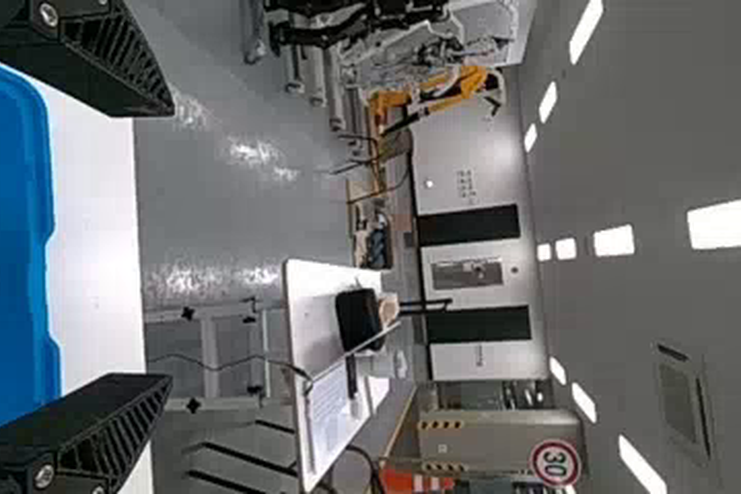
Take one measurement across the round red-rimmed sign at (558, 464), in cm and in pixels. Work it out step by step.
Actual span ≈ 43.9 cm
Edges: (532, 464), (579, 464)
Span in the image = 579 − 532 = 47 px
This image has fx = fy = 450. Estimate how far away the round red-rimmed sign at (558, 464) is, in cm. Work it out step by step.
Distance = focal length × actual span / span in the image = 450 × 43.9 / 47 = 420.3 cm
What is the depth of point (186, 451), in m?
1.770
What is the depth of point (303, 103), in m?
3.652
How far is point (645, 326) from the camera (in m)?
4.132
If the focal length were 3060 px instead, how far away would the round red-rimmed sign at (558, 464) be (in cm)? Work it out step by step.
Distance = focal length × actual span / span in the image = 3060 × 43.9 / 47 = 2858.2 cm
